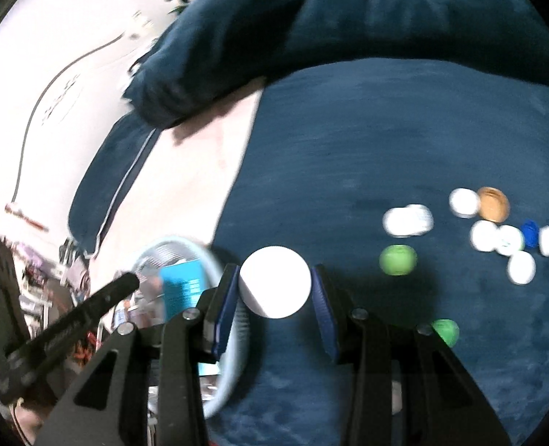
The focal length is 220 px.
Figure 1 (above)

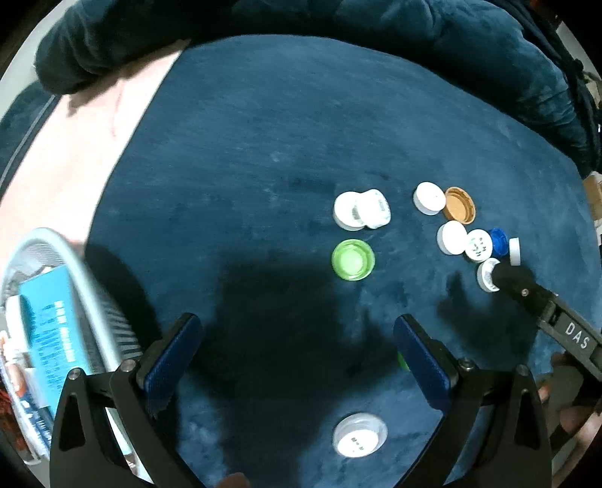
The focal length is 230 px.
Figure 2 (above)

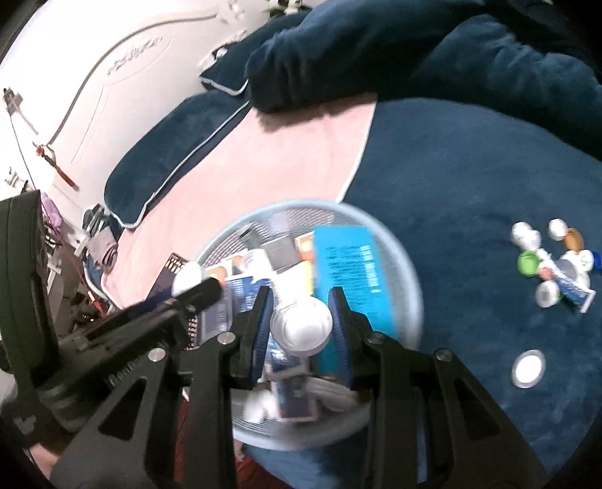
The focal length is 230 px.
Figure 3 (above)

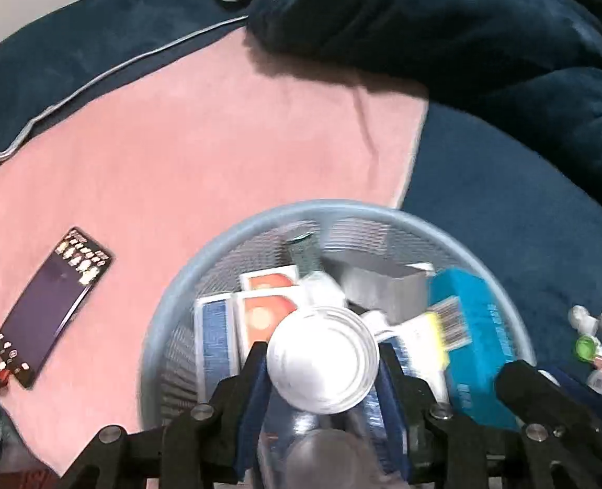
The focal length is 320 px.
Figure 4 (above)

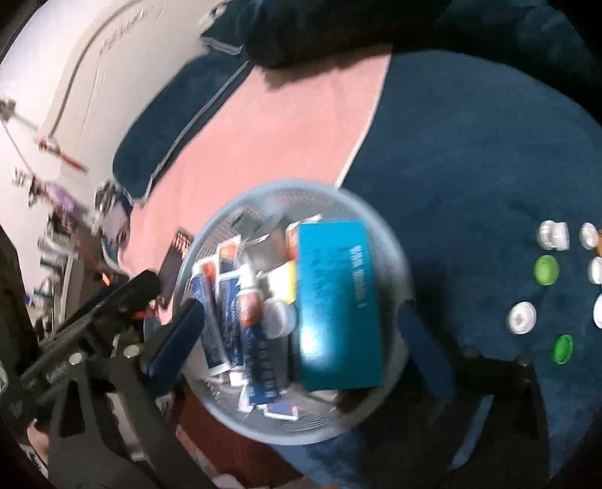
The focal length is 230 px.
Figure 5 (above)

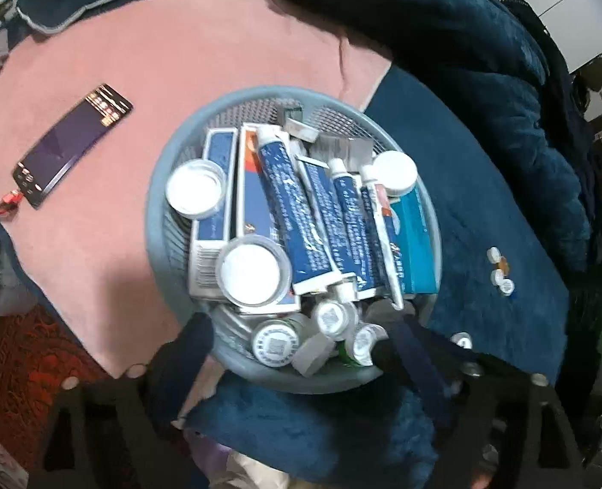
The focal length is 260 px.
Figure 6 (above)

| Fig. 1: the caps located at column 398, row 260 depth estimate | 0.190m |
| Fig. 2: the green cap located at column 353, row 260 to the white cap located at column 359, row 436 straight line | 0.130m |
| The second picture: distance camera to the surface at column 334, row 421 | 0.133m |
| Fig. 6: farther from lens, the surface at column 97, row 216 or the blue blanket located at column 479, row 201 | the blue blanket located at column 479, row 201 |
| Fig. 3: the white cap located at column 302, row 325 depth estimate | 0.107m |
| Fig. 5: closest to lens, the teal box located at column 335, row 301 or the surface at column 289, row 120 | the teal box located at column 335, row 301 |
